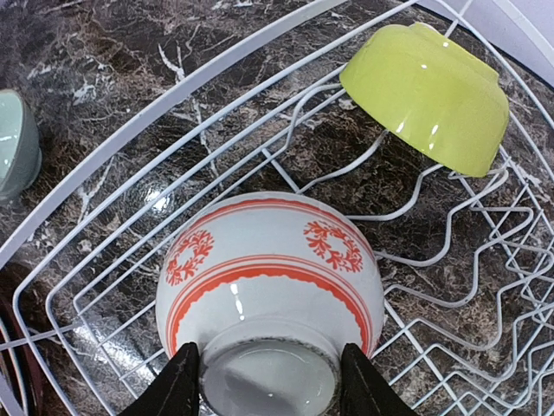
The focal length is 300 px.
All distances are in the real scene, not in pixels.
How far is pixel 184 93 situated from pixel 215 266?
0.076 meters

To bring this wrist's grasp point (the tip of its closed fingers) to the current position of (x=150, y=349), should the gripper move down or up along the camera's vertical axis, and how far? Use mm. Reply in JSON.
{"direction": "down", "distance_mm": 61}

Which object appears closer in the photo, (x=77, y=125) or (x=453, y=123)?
(x=453, y=123)

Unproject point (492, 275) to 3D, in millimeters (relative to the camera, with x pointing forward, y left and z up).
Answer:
(205, -195, -58)

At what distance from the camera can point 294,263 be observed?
98 millimetres

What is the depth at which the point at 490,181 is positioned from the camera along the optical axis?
8.03 inches

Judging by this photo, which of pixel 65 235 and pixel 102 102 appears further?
pixel 102 102

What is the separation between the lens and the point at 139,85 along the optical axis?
0.248 m

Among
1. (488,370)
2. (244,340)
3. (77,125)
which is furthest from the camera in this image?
(77,125)

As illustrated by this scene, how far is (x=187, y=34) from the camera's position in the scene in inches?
10.10

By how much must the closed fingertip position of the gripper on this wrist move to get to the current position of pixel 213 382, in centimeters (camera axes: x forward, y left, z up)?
(-1.1, 1.8, -0.3)

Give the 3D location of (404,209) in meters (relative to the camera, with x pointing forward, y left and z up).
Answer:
(0.218, -0.107, 0.000)

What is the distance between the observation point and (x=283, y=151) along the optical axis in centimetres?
23.0

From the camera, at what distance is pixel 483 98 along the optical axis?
0.116 meters

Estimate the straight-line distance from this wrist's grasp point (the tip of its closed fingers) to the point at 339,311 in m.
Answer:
0.029

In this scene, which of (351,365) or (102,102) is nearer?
(351,365)

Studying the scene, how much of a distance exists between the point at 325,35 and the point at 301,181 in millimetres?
151

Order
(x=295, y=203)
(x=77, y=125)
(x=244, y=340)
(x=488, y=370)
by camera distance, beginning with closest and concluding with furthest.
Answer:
1. (x=244, y=340)
2. (x=295, y=203)
3. (x=488, y=370)
4. (x=77, y=125)

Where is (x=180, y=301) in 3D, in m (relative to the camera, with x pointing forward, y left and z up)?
(0.102, 0.032, -0.034)

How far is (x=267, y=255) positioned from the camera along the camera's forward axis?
0.099 meters

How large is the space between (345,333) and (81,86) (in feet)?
1.068

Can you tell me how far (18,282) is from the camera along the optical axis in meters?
0.220

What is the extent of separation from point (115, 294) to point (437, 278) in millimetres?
262

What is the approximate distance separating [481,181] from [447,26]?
0.186 m

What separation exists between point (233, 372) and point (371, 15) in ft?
1.078

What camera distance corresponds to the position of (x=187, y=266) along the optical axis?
0.106m

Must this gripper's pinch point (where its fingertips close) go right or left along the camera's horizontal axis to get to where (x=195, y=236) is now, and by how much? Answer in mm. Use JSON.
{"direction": "left", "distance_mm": 29}
